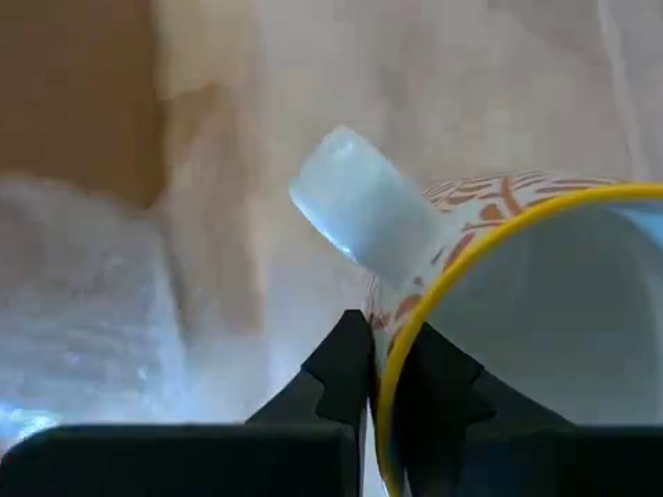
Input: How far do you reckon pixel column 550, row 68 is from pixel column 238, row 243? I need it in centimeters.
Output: Around 19.2 cm.
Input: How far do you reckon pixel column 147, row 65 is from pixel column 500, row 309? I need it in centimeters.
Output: Around 24.6 cm.
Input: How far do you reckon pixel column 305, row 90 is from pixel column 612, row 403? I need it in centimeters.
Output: Around 21.7 cm.
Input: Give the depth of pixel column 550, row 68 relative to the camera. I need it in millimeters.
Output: Around 221 mm.
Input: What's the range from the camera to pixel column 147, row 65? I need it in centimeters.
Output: Around 26.5 cm.
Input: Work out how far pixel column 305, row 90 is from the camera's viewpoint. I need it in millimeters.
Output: Around 262 mm.
